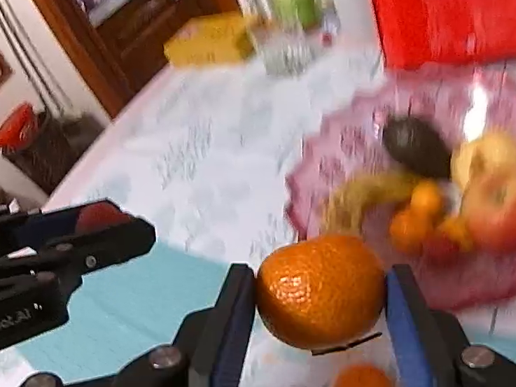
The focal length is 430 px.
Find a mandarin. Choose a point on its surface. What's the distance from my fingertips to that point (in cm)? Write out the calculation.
Where the fingertips would meet: pixel (323, 280), depth ≈ 12.9 cm
Mandarin: pixel (320, 290), depth ≈ 10.9 cm
Forward = object depth − fingertip depth = 10.9 − 12.9 = -2.0 cm
Right of the fingertips ≈ -0.1 cm
Down from the fingertips ≈ -0.3 cm
Total distance = √(forward² + right² + down²) = √((-2.0)² + (-0.1)² + (-0.3)²) = 2.0 cm
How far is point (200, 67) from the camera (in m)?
0.77
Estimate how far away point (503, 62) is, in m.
0.53
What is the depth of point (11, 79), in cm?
139.3
